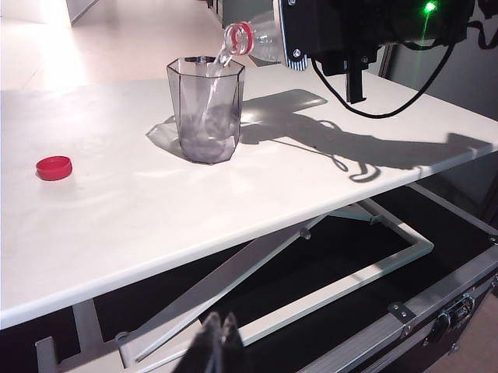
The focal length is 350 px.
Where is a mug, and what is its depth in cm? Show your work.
Pixel: (206, 116)
Edges: (198, 161), (206, 57)
Size in pixels = √((206 - 198)² + (161 - 57)²) = 104 px
Physical size ≈ 12.0 cm
Depth = focal length × physical size / size in pixels = 350 × 12.0 / 104 = 40.4 cm
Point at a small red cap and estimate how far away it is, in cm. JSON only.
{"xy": [54, 167], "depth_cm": 36.2}
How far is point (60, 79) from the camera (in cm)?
284.4
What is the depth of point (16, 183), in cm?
35.4
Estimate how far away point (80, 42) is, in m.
3.815
